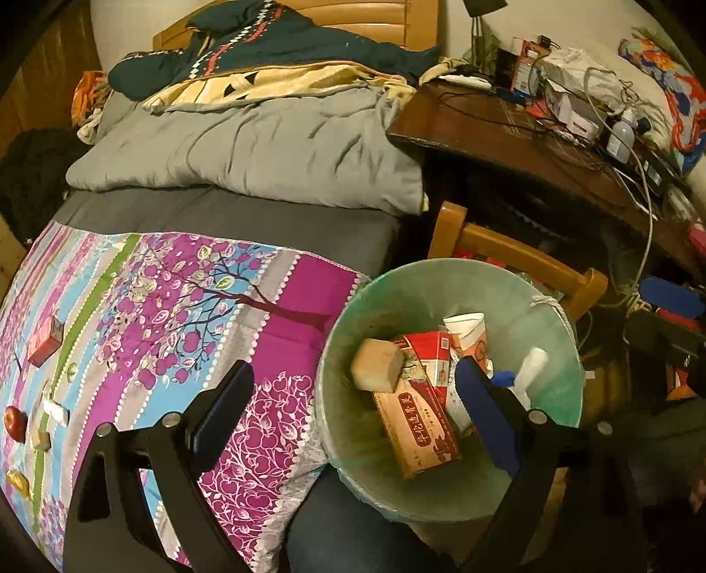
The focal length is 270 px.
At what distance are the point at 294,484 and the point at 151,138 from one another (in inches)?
32.09

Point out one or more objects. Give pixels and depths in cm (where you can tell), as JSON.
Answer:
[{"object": "white wrapper", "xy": [58, 412]}, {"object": "small tan cube", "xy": [40, 440]}, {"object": "red apple", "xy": [16, 423]}, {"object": "floral bedspread", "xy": [185, 309], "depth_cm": 29.8}, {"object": "red box", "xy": [44, 342]}]

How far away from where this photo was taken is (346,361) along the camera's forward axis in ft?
0.791

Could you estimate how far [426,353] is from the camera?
0.290 meters

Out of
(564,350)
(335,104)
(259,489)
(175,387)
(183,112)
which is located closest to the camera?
(259,489)

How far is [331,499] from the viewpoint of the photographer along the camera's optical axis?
20.2 centimetres

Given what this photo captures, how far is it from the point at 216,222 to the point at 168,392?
0.275 m

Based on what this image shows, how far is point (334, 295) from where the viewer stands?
0.305m

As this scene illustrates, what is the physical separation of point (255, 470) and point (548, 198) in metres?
0.673

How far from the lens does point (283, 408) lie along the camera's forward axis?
23.4 cm

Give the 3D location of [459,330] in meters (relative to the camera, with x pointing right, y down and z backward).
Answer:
(0.119, 0.045, -0.292)

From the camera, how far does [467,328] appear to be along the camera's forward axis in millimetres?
291

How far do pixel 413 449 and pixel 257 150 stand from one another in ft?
1.512

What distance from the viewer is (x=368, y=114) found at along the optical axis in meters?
0.356

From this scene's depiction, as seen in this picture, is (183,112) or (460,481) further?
(183,112)

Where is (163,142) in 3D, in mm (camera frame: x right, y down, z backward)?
(-463, -359, -451)

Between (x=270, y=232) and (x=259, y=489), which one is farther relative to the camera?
(x=270, y=232)

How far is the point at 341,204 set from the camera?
1.266ft
